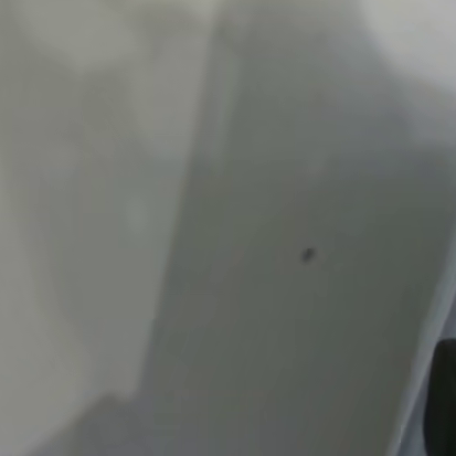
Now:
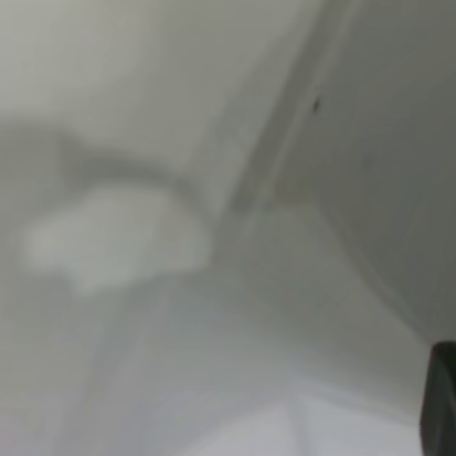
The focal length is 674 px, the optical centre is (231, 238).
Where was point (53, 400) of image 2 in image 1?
out of view
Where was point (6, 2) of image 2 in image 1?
out of view
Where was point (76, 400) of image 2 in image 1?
out of view
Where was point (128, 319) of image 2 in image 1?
out of view
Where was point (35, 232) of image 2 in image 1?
out of view
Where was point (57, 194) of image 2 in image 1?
out of view
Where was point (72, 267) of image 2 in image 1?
out of view
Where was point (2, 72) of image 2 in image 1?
out of view
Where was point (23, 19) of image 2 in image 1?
out of view
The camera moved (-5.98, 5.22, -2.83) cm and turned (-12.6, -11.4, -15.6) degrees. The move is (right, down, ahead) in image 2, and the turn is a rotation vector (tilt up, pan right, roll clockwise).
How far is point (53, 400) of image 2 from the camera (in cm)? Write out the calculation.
In image 1: out of view, so can't triangulate
Depth by eye ≈ 21.1 cm
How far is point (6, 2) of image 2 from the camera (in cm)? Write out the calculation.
In image 1: out of view, so can't triangulate
Depth by eye ≈ 19.7 cm
